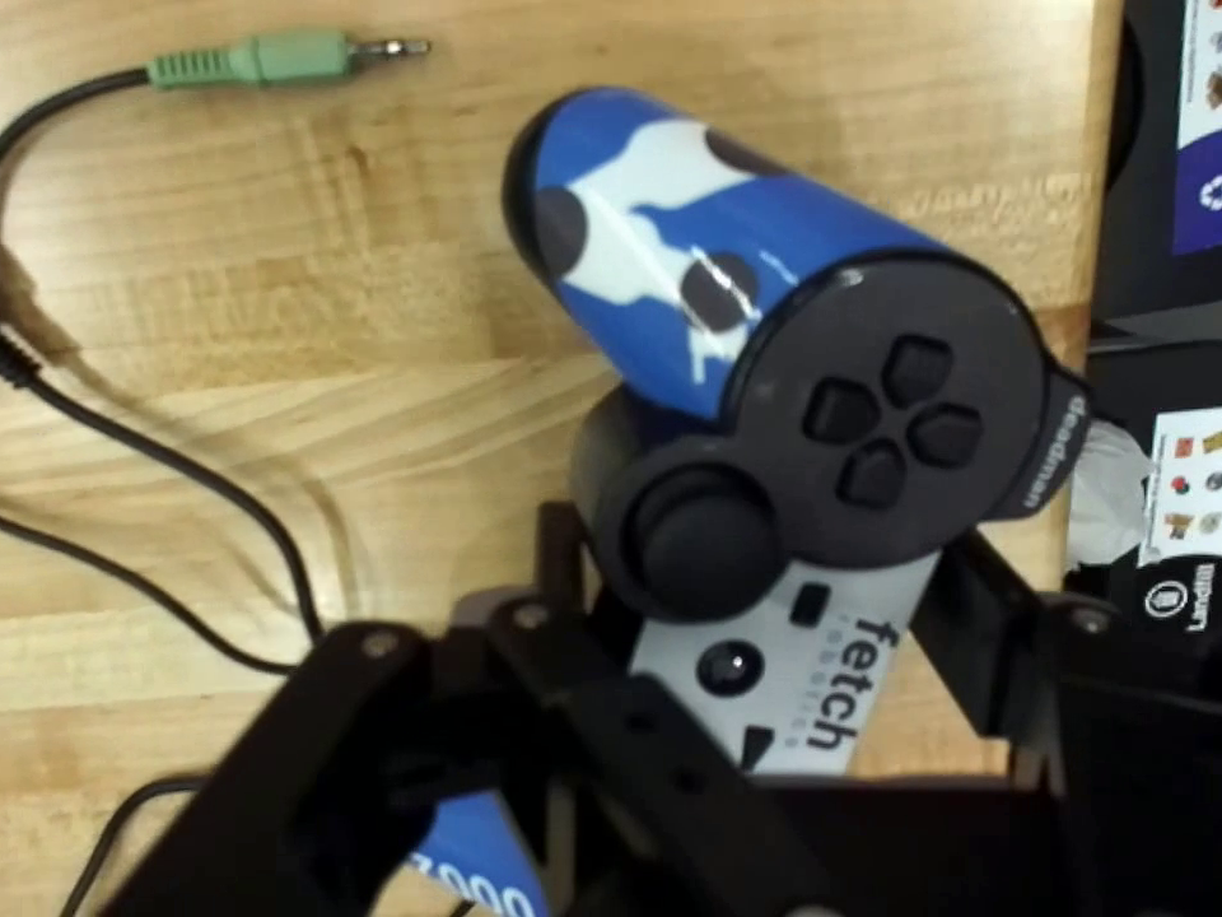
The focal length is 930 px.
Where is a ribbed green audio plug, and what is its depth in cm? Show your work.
Pixel: (312, 55)
Edges: (146, 69), (429, 46)
Span in the image = √((429 − 146)² + (69 − 46)²) = 284 px
Real span ≈ 5.1 cm
Distance = focal length × real span / span in the image = 930 × 5.1 / 284 = 16.7 cm
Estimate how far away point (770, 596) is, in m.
0.139
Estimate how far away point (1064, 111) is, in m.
0.177
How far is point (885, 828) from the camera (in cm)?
8.8
